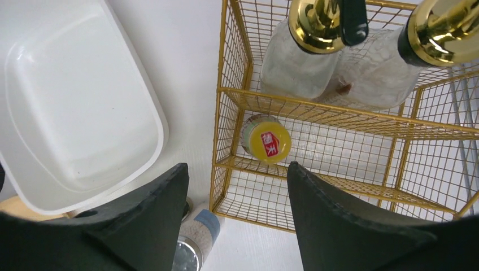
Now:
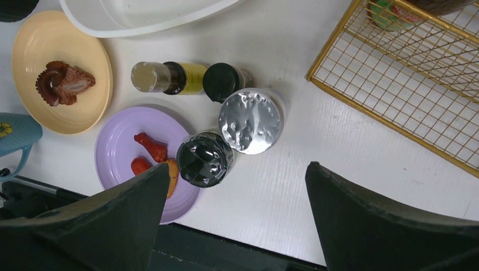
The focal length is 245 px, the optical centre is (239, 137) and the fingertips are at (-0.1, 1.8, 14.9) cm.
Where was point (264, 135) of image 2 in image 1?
[187, 269]
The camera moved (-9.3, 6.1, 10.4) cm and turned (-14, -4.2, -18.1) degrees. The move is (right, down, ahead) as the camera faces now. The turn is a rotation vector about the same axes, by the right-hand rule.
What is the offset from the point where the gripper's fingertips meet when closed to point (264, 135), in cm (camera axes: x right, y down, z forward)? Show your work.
Match in image 1: (187, 269)
Lens distortion: small
Without the rotation = (187, 269) rotated by (14, 4.2, 18.1) degrees = (183, 182)
Disparity in x = 183 - 264 = -81 px
Pixels from centre = 183 - 239 = -56 px
Depth = (focal length * move right - pixels from centre * move ahead) / disparity = (245 * (-9.3) - (-56) * 10.4) / (-81) = (-2278.5 - (-582.4)) / (-81) = -1696.1 / (-81) = 20.9 cm
Right of the camera = (x - centre x) * depth / focal length = (264 - 239) * 20.9 / 245 = 2.1 cm
Down from the camera = (y - centre y) * depth / focal length = (135 - 137) * 20.9 / 245 = -0.2 cm
From the fingertips = (right, down, depth) - fingertips = (2.1, -0.2, 20.9) - (-0.1, 1.8, 14.9) = (2.2, -2.0, 6.0) cm
Between the fingers? no
